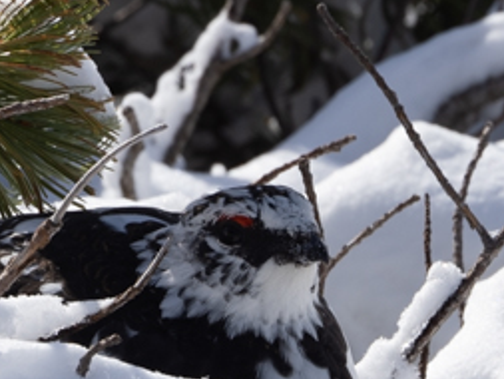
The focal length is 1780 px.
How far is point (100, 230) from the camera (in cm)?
117.6
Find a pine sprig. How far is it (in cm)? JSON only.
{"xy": [4, 142], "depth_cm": 104.1}
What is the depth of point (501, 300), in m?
1.220
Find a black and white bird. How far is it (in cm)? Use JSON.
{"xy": [192, 294], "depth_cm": 112.8}
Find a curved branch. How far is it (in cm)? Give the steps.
Position in the image: (407, 126)
Endpoints: (321, 4), (489, 244)
Size in the image = sqrt((489 - 321)**2 + (244 - 4)**2) = 293 px
Actual size ~ 17.1 cm
Distance = focal length * actual size / size in the image = 1780 * 17.1 / 293 = 103.9 cm
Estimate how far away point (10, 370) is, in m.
0.827
